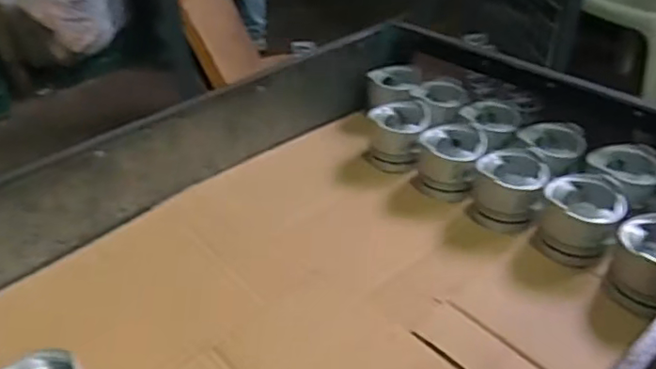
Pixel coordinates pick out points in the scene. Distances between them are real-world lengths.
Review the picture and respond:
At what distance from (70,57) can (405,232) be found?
6.318 ft

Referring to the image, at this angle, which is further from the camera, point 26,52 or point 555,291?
point 26,52

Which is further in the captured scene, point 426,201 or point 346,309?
point 426,201

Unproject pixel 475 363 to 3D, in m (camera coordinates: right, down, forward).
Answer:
(0.177, 0.215, 0.702)

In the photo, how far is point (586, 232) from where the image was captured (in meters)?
0.811

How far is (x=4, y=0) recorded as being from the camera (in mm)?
2184

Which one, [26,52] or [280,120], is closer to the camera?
[280,120]

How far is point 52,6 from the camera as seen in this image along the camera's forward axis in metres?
2.218

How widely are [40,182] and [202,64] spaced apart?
25.70 inches

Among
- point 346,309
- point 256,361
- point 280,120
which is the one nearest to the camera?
point 256,361

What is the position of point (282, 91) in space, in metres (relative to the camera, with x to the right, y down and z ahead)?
(-0.084, -0.171, 1.078)

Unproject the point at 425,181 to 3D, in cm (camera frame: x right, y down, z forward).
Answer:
(16.7, -0.6, 100.5)

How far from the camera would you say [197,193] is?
39.50 inches

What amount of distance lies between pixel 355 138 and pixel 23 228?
0.585 meters

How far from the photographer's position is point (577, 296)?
78.8cm

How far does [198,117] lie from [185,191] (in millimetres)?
132

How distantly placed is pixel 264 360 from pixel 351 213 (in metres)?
0.337

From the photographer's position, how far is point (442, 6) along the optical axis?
2463mm

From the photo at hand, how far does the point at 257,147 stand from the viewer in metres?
1.082

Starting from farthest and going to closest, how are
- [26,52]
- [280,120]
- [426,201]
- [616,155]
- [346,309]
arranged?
[26,52], [280,120], [426,201], [616,155], [346,309]

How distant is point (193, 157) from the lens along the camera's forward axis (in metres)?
0.991

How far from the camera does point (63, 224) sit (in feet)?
2.950

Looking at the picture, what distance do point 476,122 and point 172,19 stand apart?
0.772 m
